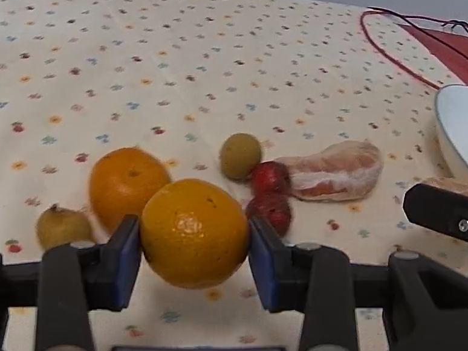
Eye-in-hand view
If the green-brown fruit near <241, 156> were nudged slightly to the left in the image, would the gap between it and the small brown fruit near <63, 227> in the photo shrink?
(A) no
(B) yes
B
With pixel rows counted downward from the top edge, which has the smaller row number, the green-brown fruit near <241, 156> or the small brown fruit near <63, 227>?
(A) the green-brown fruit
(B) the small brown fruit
A
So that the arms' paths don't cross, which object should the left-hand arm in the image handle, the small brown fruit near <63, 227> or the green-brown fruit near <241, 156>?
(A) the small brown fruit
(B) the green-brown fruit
A
